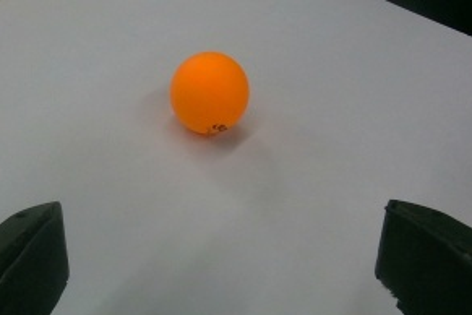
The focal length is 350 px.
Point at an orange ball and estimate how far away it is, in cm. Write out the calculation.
Location: (208, 86)
Endpoints: (210, 52), (210, 133)
Apparent span = 133 - 52 = 81 px
True span: about 3.8 cm
Distance from the camera = focal length * true span / apparent span = 350 * 3.8 / 81 = 16.4 cm
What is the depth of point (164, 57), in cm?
23.1
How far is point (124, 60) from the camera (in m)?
0.22
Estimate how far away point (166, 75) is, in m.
0.22
